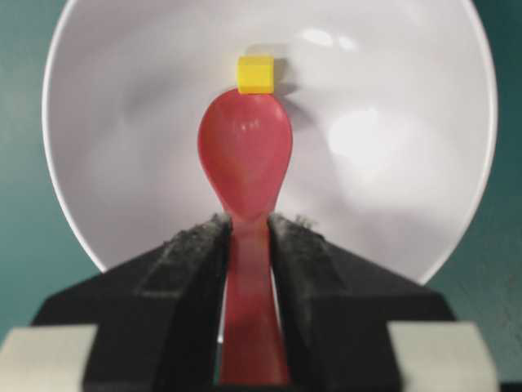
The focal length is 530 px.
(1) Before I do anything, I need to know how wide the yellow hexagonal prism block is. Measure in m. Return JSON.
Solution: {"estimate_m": 0.014}
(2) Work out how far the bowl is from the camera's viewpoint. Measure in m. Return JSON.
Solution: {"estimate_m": 0.197}
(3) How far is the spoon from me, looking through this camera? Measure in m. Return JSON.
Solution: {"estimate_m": 0.186}
